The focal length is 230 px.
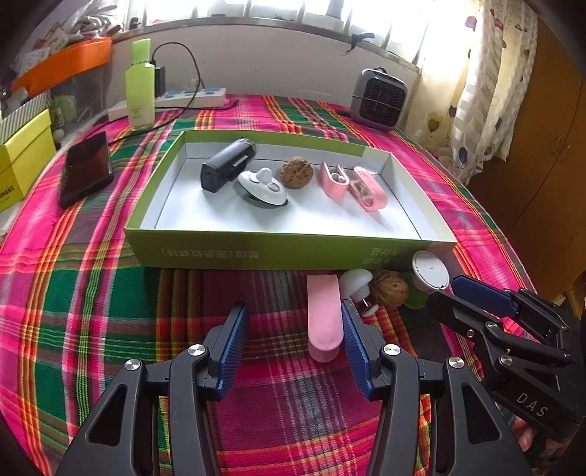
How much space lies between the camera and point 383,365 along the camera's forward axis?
72 mm

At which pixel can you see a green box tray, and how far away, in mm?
(255,252), 128 mm

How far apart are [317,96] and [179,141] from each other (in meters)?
0.54

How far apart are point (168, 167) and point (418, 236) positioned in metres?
0.24

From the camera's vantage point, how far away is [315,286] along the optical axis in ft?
0.42

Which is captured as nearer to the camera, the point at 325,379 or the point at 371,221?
the point at 325,379

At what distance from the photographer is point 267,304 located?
5.21 inches

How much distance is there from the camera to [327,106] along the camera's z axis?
0.48m

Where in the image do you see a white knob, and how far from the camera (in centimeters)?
(355, 286), 12.5 centimeters

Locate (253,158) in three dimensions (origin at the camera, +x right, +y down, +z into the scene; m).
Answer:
(-0.042, -0.097, 0.227)

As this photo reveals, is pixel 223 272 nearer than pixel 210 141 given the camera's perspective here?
Yes

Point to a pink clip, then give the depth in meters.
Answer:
[324, 319], 0.115 meters

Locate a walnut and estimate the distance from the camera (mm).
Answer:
(390, 291), 127 mm

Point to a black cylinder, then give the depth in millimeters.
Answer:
[226, 167], 174 millimeters

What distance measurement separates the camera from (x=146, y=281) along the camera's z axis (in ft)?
0.41

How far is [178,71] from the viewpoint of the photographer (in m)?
0.39

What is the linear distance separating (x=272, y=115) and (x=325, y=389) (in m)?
0.40

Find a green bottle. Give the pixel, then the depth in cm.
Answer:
(139, 95), 21.9 cm

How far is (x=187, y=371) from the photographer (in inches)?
2.49

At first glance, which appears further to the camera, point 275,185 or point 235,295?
point 275,185

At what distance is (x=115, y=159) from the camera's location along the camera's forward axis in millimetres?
201

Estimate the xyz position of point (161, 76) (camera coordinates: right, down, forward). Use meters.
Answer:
(-0.257, -0.337, 0.288)
